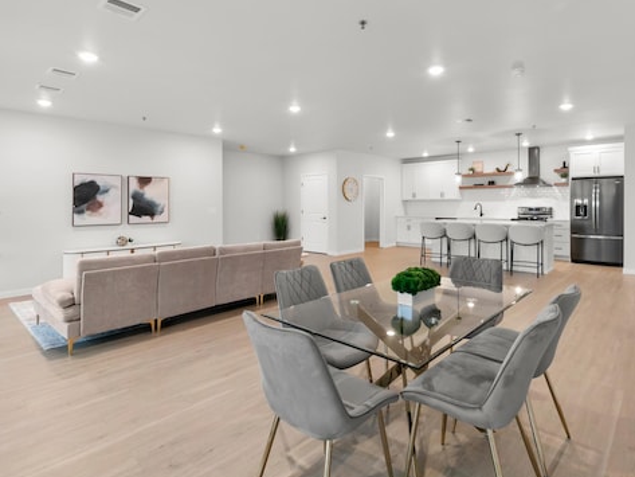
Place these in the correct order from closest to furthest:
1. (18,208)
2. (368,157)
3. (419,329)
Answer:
(419,329) < (18,208) < (368,157)

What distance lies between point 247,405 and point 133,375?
107cm

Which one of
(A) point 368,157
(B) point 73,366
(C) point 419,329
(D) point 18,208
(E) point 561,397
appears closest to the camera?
(C) point 419,329

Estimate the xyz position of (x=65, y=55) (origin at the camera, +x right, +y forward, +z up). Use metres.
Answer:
(-2.34, 3.85, 1.70)

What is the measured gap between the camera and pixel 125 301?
12.8ft

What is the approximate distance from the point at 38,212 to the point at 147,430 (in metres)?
5.16

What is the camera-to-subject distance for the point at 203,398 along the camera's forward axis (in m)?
2.73

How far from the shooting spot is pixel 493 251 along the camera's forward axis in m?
7.51

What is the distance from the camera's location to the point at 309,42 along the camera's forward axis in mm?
3425

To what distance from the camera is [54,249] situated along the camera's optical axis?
634 centimetres

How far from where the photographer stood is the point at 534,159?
8.63 m

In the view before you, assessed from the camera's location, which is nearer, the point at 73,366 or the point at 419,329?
the point at 419,329

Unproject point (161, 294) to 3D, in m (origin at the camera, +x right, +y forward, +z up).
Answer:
(-1.57, 4.15, -0.57)

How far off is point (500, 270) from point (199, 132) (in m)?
6.22

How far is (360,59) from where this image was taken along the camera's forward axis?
3.79 meters

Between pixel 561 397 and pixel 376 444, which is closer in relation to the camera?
pixel 376 444

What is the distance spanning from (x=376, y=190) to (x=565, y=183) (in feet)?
18.0

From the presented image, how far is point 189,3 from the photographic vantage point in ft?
9.29

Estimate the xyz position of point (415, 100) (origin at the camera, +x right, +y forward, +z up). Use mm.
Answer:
(1306, 5133, 1826)

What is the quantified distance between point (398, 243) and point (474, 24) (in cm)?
859

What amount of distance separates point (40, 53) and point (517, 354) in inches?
179

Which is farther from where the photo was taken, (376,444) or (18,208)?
(18,208)

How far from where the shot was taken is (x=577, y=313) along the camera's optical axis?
4384mm
